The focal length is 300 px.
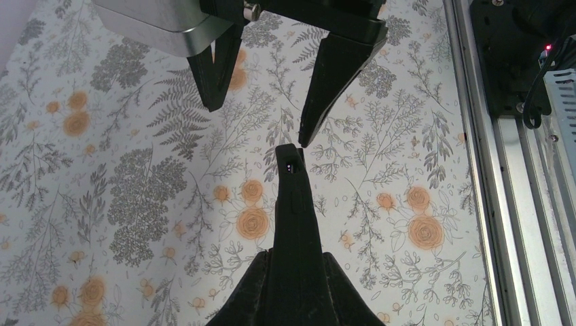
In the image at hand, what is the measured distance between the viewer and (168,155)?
0.398 m

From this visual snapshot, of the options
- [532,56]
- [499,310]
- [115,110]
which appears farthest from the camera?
[115,110]

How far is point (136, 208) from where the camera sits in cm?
37.5

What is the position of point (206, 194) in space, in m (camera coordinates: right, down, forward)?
(-0.106, 0.041, 0.374)

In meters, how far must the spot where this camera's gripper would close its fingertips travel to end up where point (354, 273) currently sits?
0.262

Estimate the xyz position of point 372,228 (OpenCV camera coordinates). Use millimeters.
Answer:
(98, 78, 346)

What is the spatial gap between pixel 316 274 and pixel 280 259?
12mm

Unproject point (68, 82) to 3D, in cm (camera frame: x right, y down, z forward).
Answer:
(-34.6, -12.5, 45.5)

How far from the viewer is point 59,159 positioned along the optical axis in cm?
40.8

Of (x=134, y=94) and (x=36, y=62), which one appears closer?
(x=134, y=94)

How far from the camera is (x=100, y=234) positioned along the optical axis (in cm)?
36.6

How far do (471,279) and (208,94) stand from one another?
0.331 meters

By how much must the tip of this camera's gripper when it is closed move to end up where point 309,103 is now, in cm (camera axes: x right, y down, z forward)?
(0.9, -6.6, 6.5)

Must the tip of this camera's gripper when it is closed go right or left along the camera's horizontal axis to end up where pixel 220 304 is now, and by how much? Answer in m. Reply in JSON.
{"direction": "left", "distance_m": 0.079}

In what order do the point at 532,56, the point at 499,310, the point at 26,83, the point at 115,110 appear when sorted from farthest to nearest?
the point at 26,83 > the point at 115,110 > the point at 532,56 > the point at 499,310

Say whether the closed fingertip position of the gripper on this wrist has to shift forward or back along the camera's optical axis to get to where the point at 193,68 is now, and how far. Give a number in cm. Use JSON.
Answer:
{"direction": "forward", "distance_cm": 8.6}

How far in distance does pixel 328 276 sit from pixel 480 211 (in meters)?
0.347

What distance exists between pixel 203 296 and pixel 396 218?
24.1cm

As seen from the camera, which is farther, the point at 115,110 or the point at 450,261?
the point at 115,110

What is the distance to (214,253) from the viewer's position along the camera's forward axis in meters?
0.348

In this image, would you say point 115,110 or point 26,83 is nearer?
point 115,110

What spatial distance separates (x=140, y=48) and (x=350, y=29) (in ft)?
1.487

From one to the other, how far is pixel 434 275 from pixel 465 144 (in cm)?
17.0

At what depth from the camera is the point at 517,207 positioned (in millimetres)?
339

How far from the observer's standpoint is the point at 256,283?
7.0 centimetres

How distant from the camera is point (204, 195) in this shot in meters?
0.375

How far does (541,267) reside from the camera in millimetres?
315
